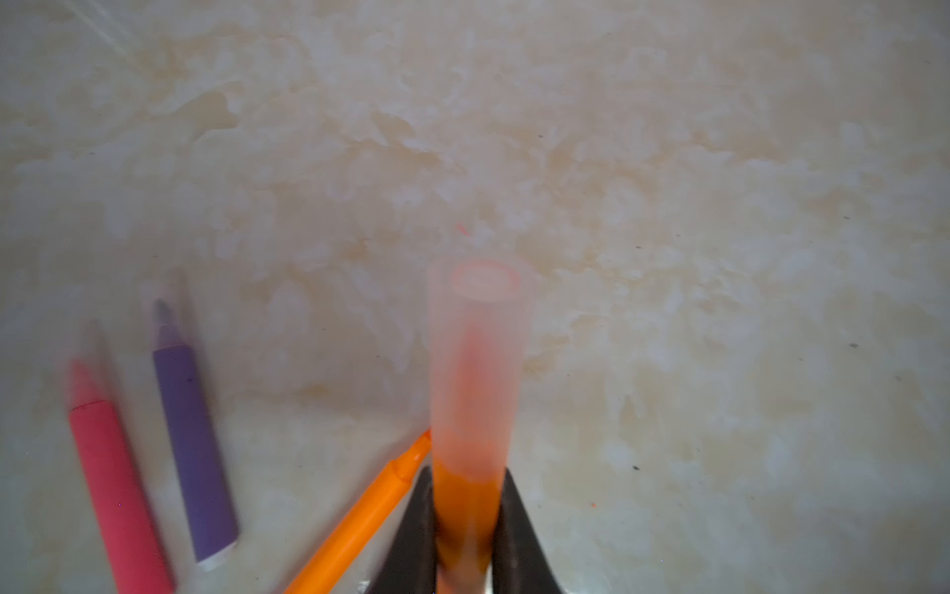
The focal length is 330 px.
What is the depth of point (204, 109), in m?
0.201
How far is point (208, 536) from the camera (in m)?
0.148
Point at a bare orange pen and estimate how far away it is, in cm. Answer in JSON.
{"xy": [381, 498], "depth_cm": 15.0}
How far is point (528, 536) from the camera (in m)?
0.062
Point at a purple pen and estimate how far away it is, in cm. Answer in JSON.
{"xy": [209, 508], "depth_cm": 15.1}
